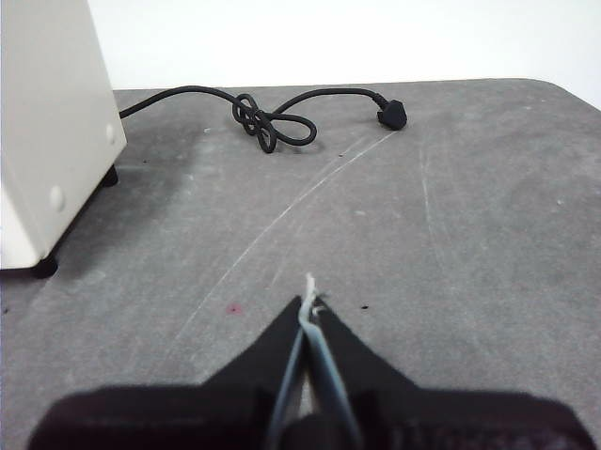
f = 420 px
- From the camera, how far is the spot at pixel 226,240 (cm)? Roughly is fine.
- 35cm
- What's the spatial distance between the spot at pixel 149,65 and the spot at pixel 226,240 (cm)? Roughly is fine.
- 47cm
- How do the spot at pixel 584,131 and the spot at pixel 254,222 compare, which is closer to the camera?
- the spot at pixel 254,222
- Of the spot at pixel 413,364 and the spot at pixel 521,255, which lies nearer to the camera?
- the spot at pixel 413,364
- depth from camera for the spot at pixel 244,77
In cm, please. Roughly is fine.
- 70cm
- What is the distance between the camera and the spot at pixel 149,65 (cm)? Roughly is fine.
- 69cm
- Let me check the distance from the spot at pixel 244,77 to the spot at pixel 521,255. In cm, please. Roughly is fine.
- 53cm
